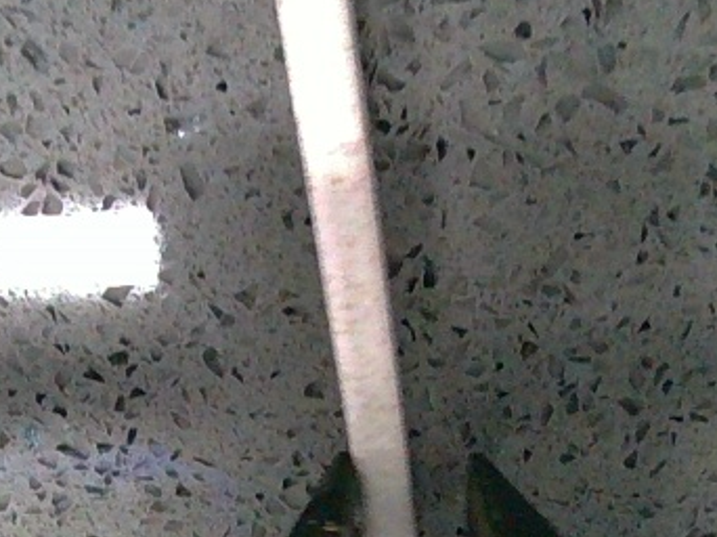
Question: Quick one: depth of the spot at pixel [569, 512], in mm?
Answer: 105

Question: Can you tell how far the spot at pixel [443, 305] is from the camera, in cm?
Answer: 9.5

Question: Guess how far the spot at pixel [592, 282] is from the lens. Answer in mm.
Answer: 95

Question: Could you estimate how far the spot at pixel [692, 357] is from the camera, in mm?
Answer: 98

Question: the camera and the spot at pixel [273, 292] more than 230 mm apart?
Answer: no

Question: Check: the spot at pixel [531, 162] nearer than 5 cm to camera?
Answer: no

